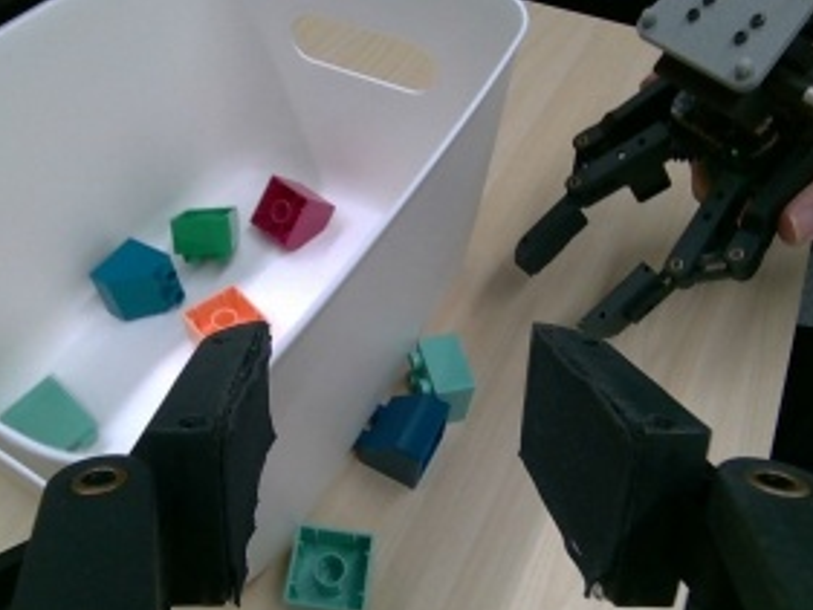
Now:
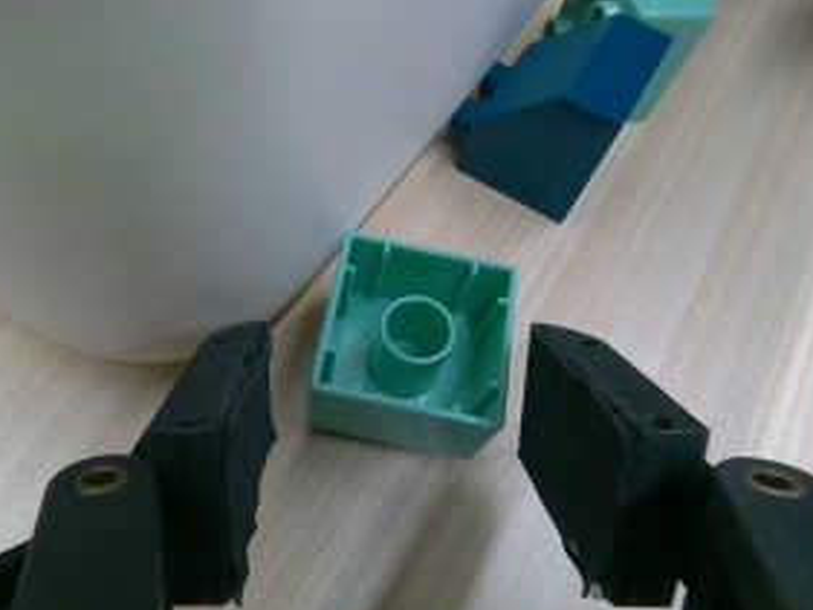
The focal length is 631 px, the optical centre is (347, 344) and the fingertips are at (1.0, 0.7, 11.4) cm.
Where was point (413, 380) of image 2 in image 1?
[328, 596]
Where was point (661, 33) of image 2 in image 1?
[444, 402]
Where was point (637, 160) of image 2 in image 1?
[459, 444]
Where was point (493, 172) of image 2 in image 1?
[378, 464]
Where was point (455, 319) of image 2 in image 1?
[347, 560]
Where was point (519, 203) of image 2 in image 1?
[392, 479]
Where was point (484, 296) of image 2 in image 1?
[360, 549]
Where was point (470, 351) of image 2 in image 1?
[359, 573]
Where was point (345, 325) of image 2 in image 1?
[299, 569]
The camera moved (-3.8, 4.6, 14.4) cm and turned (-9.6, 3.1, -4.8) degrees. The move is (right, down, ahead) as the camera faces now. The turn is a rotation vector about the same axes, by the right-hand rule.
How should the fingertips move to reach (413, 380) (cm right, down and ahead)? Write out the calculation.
Match in image 1: (328, 596)
Lens distortion: small
Without the rotation = (328, 596) rotated by (9.6, -3.1, 4.8) degrees = (280, 477)
Disparity in x = 280 - 413 = -133 px
Pixels from centre = 280 - 347 = -67 px
Depth = (focal length * move right - pixels from centre * move ahead) / disparity = (631 * (-3.8) - (-67) * 14.4) / (-133) = (-2397.8 - (-964.8)) / (-133) = -1433 / (-133) = 10.8 cm
Right of the camera = (x - centre x) * depth / focal length = (413 - 347) * 10.8 / 631 = 1.1 cm
Down from the camera = (y - centre y) * depth / focal length = (380 - 344) * 10.8 / 631 = 0.6 cm
Offset = (right, down, depth) - fingertips = (1.1, 0.6, 10.8) - (1.0, 0.7, 11.4) = (0.1, -0.1, -0.6) cm
Between the fingers? yes
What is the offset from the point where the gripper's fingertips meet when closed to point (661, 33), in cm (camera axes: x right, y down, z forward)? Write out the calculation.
Match in image 1: (444, 402)
Lens distortion: small
Without the rotation = (444, 402) rotated by (9.6, -3.1, 4.8) degrees = (408, 303)
Disparity in y = 303 - 33 = 270 px
Pixels from centre = 303 - 344 = -41 px
Depth = (focal length * move down - pixels from centre * move ahead) / disparity = (631 * 4.6 - (-41) * 14.4) / 270 = (2902.6 - (-590.4)) / 270 = 3493 / 270 = 12.9 cm
Right of the camera: about 6.5 cm
Down from the camera: about -6.5 cm
Offset = (right, down, depth) - fingertips = (6.5, -6.5, 12.9) - (1.0, 0.7, 11.4) = (5.5, -7.2, 1.5) cm
Between the fingers? no
